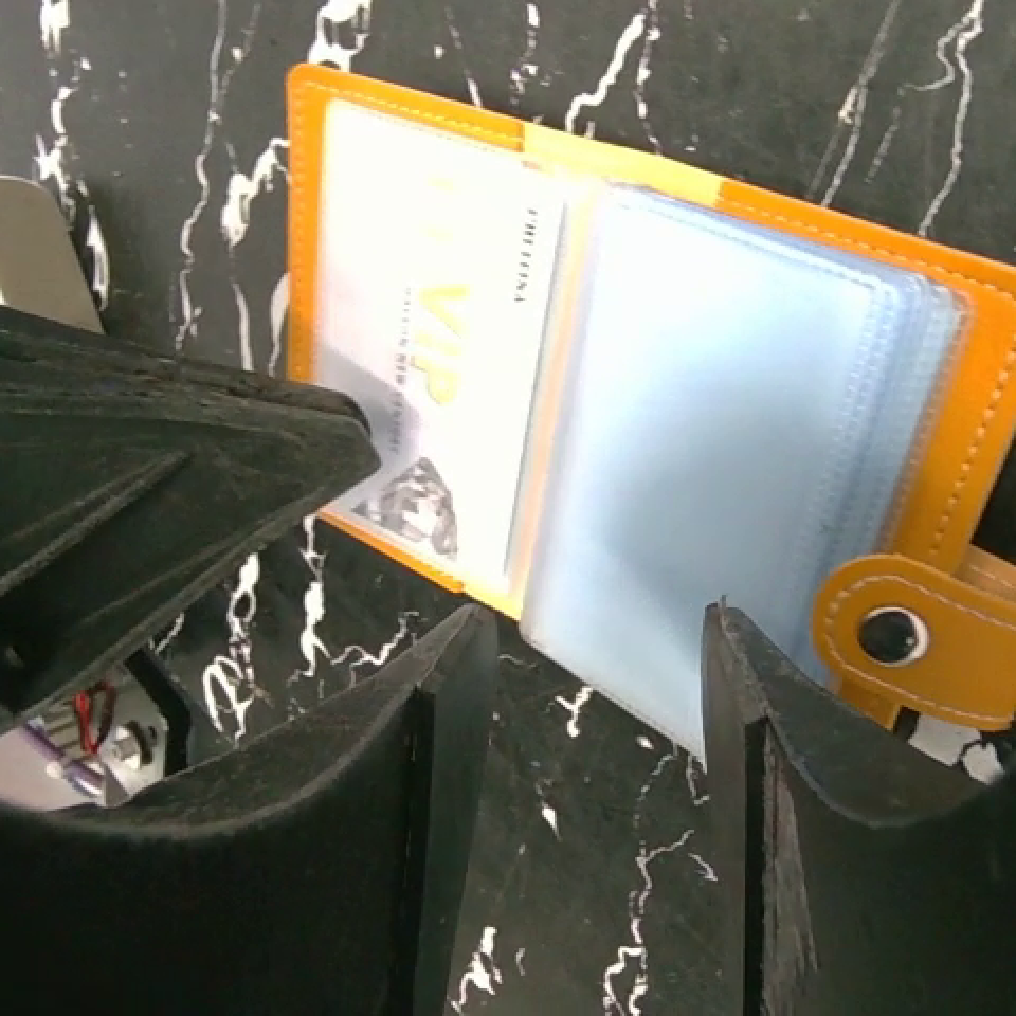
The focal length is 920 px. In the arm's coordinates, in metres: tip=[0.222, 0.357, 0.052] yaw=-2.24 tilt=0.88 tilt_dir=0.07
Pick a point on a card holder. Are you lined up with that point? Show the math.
Card holder: pixel (686, 379)
Where the gripper would land, going straight down: (677, 587)
Gap right in the picture ≈ 0.002 m
Gap up in the picture ≈ 0.037 m
Picture right, in the arm's axes = (cos(yaw), sin(yaw)) = (cos(-2.24), sin(-2.24)) = (-0.620, -0.784)
Picture up, in the arm's axes = (-sin(yaw), cos(yaw)) = (0.784, -0.620)
Move = gap right × picture right + gap up × picture up = 0.002 × (-0.620, -0.784) + 0.037 × (0.784, -0.620) = (0.028, -0.025) m
Target = tip + move = (0.222, 0.357) + (0.028, -0.025) = (0.250, 0.332) m
Distance to move = √(0.028² + (-0.025)²) = 0.038 m
Lined up (within 0.02 m)? 0.038 ≥ 0.02, so no
